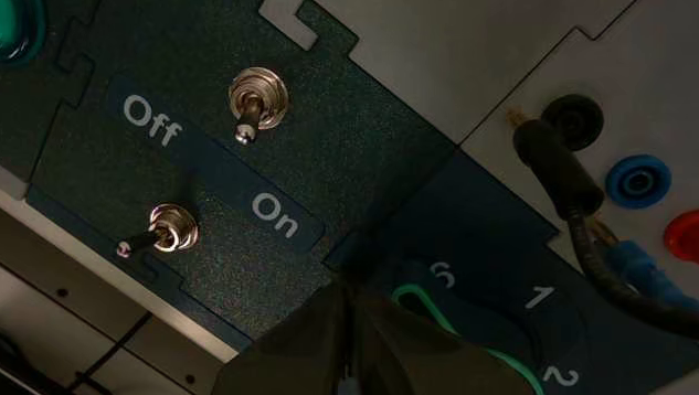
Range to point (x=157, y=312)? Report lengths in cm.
~17.5 centimetres.

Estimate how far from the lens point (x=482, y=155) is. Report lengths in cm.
~12.6 centimetres.

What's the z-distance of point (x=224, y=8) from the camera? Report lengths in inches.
~4.7 inches.

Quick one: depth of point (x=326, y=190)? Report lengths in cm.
~13.7 centimetres.

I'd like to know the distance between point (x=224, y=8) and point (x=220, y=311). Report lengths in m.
~0.100 metres.

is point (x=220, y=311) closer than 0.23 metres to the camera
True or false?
True.

